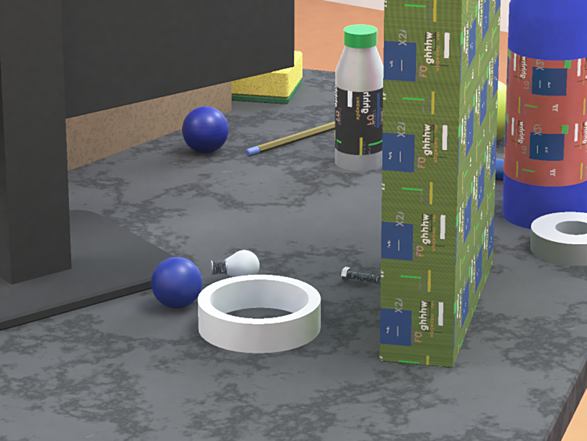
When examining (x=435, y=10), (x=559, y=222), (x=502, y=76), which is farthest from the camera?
(x=502, y=76)

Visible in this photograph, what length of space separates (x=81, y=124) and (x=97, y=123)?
0.020 m

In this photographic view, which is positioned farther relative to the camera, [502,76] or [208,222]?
[502,76]

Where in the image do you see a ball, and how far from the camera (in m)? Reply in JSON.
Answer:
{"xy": [176, 282], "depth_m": 1.825}

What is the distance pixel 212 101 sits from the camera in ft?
7.433

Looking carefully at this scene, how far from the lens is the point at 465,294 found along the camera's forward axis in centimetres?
178.1

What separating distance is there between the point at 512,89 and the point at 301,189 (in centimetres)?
22.6

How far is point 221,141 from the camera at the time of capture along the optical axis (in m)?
2.164

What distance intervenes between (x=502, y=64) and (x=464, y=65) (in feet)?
9.830

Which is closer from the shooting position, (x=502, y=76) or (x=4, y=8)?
(x=4, y=8)

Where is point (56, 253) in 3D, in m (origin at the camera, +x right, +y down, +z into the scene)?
(-0.188, 0.026, 1.884)

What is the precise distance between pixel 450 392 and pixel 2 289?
37.9 centimetres

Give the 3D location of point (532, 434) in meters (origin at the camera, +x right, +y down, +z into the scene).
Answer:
(0.166, 0.148, 1.644)

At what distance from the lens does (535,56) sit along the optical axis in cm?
194.6

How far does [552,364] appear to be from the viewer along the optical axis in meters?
1.751

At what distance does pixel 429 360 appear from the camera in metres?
1.747

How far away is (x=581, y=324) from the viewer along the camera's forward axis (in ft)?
5.963

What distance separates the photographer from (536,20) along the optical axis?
1.934 metres
